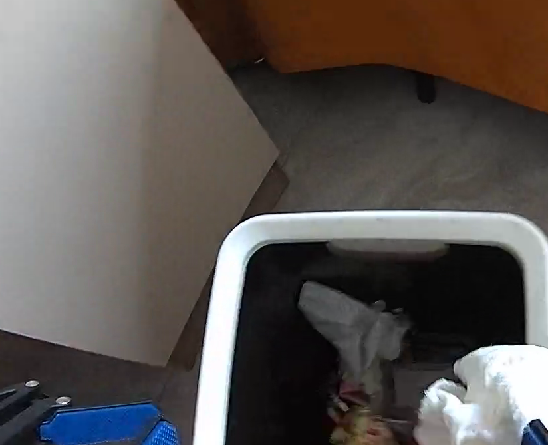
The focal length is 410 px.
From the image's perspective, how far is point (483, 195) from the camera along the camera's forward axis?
20.76 inches

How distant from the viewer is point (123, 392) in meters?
0.622

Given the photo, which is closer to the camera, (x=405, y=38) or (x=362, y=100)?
(x=405, y=38)

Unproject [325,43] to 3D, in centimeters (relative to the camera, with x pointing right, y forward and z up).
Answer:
(6.0, 52.0, 24.8)

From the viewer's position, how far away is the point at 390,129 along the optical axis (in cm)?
63.5

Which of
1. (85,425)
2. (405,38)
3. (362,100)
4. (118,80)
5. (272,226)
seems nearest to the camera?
(85,425)

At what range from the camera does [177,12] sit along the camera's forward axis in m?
0.358

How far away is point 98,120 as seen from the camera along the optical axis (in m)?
0.336

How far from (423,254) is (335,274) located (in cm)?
9.2

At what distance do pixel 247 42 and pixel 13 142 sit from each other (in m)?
0.496

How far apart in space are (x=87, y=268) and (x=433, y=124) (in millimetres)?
531

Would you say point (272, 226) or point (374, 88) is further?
point (374, 88)

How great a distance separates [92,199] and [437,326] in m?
0.366

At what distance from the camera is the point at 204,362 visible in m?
0.246

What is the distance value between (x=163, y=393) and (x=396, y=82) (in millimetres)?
650

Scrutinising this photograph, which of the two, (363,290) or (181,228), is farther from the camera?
(181,228)

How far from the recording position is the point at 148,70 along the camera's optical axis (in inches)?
14.14

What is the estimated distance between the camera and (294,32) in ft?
1.695

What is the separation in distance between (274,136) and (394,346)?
18.25 inches

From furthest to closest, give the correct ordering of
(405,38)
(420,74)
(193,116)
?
(420,74) → (405,38) → (193,116)

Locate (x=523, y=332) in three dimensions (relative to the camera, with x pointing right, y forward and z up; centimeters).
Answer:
(14.1, 19.4, -5.8)

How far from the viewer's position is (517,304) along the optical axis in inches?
8.49

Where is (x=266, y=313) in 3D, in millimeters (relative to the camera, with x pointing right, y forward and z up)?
(-6, 304, -68)
